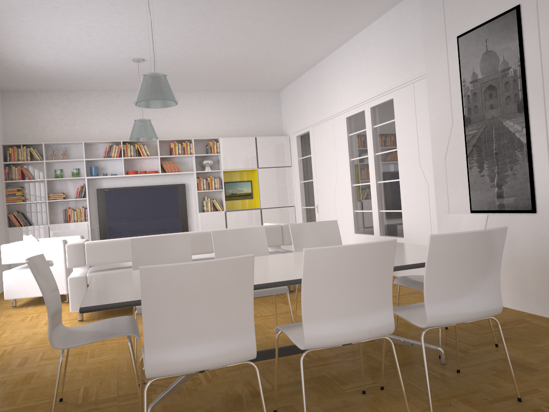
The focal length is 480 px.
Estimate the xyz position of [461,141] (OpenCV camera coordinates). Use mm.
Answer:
(1903, -550, 4828)

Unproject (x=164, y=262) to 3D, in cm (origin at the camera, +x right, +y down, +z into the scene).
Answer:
(-89, 54, 385)

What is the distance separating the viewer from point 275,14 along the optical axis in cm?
604

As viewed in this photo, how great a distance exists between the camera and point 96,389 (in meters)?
3.12

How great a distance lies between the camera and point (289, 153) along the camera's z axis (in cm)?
993

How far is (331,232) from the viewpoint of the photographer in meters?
4.35

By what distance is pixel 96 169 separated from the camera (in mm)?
8825

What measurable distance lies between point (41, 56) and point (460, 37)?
5.72 meters

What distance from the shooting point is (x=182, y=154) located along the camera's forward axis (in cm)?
928

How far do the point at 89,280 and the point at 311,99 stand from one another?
5.27 m

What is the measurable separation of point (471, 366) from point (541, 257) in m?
1.50

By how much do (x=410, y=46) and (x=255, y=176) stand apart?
4.79 metres

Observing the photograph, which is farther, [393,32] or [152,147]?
[152,147]

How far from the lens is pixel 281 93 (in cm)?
1028

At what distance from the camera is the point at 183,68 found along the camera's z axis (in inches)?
318

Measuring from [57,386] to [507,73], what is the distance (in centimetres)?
418

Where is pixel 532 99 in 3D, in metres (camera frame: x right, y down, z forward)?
(2.16, -0.81, 3.99)

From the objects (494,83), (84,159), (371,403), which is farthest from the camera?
(84,159)

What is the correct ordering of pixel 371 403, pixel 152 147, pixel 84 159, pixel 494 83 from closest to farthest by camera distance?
pixel 371 403
pixel 494 83
pixel 84 159
pixel 152 147

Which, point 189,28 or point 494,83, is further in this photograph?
point 189,28

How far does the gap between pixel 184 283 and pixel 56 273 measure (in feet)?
16.4

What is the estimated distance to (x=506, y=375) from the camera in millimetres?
2844

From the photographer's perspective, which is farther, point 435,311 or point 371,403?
point 371,403
